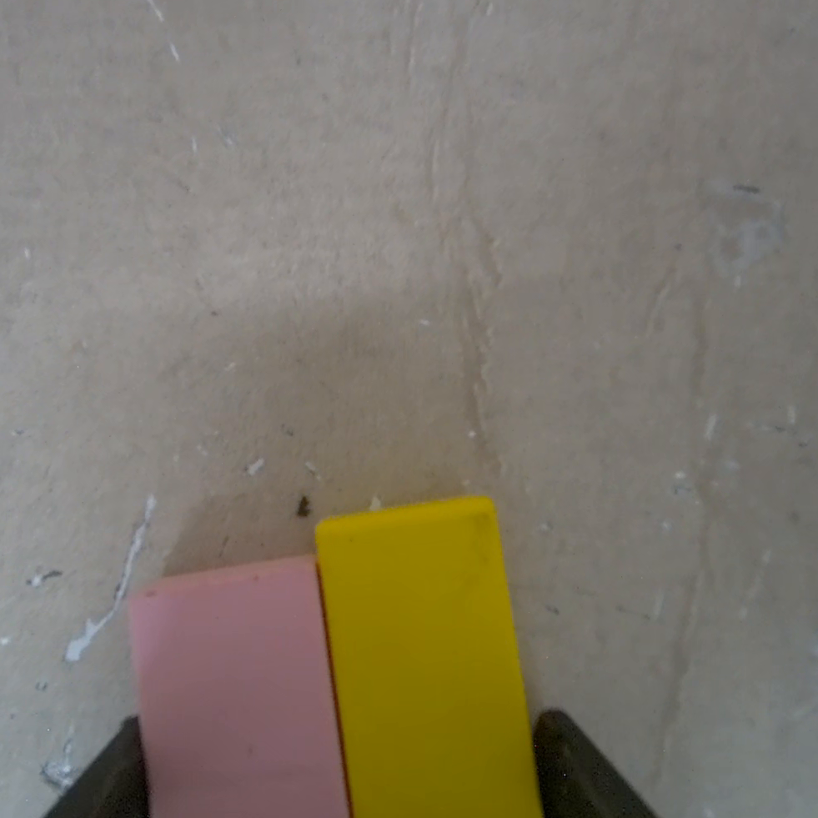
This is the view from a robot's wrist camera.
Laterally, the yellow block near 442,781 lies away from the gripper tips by 1.5 centimetres right.
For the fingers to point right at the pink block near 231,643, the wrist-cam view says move up.
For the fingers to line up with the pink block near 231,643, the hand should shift 1.6 centimetres left.
